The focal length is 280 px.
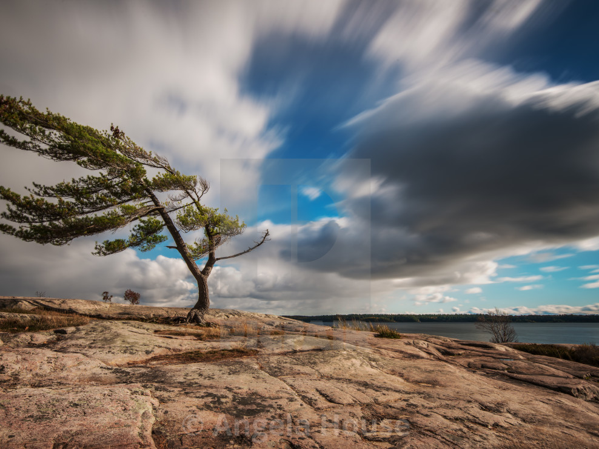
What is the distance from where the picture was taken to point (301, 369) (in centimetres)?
647

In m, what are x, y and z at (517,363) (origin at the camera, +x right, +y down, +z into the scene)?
(7.07, 4.54, 9.25)

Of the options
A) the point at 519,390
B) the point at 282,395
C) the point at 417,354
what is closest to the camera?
the point at 282,395

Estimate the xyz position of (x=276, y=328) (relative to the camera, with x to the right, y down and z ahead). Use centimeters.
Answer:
(-117, 519, 1396)

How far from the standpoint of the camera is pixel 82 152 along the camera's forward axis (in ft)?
41.6

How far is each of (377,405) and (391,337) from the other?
336 inches

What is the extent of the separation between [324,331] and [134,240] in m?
10.7

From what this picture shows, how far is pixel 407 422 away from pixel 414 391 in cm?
183

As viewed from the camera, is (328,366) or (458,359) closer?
(328,366)

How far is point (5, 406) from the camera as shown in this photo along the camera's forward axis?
3.42 metres

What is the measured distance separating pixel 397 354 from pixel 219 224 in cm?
1155

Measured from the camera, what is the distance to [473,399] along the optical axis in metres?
5.54

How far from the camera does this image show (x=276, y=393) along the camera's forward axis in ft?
15.7

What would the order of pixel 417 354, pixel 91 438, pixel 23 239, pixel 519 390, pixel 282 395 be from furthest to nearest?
pixel 23 239
pixel 417 354
pixel 519 390
pixel 282 395
pixel 91 438

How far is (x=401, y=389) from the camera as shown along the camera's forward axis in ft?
19.1

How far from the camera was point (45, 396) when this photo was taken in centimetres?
379

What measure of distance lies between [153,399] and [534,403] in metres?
7.07

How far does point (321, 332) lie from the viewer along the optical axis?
41.1 feet

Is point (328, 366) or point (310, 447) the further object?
point (328, 366)

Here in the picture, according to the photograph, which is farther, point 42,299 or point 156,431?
point 42,299

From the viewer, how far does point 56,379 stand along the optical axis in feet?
15.6

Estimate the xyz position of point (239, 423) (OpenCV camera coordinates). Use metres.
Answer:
(-0.77, 2.58, 3.63)

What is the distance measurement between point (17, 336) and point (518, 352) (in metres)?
17.2
